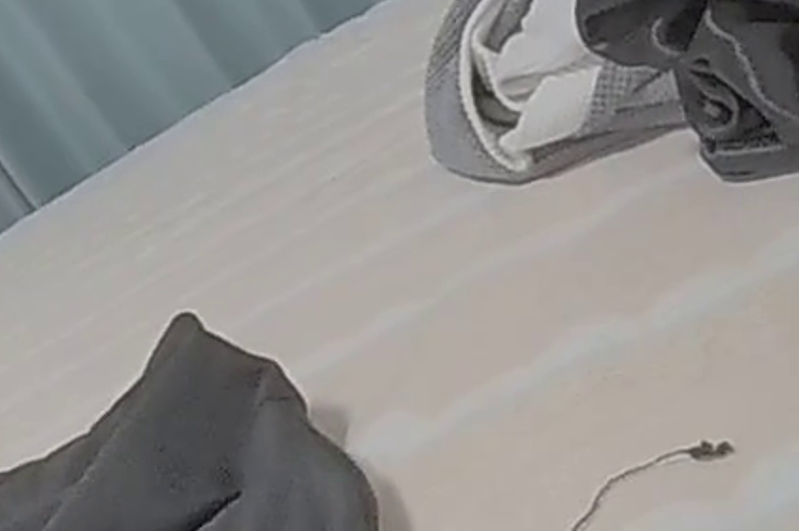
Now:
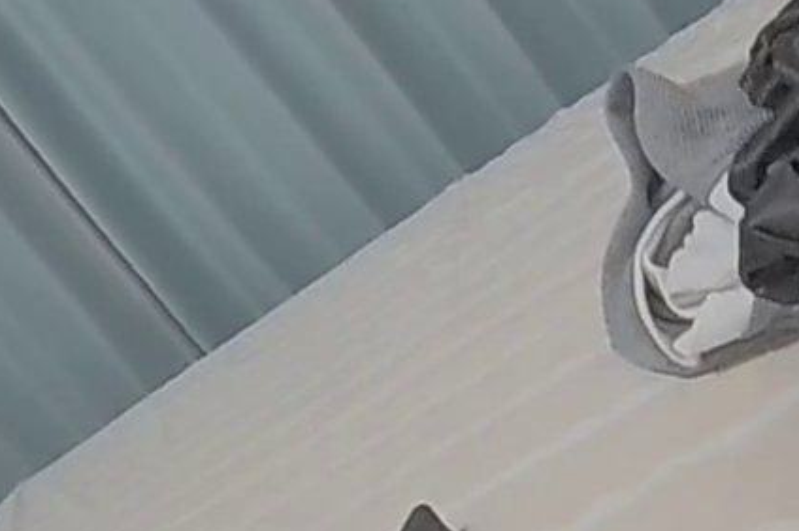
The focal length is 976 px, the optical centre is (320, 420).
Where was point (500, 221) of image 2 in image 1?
[345, 67]
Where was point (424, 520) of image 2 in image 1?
[186, 327]
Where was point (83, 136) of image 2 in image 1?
out of view
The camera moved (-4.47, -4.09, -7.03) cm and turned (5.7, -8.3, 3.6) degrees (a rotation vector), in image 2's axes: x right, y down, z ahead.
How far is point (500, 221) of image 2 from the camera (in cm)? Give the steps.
Same point in image 1: (345, 67)
Lens distortion: too large to triangulate
Depth: about 92.5 cm
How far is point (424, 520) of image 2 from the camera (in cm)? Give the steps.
Same point in image 1: (186, 327)
Lens distortion: small
With the camera's turn undone = (186, 327) rotated by (-5.7, 8.3, -3.6) degrees = (326, 429)
Parallax in x = 326 - 424 = -98 px
Pixels from centre = 326 - 320 = 6 px
Depth = (focal length * move right - pixels from centre * move ahead) / parallax = (976 * (-4.47) - 6 * (-7.03)) / (-98) = (-4362.72 - (-42.18)) / (-98) = -4320.54 / (-98) = 44.1 cm
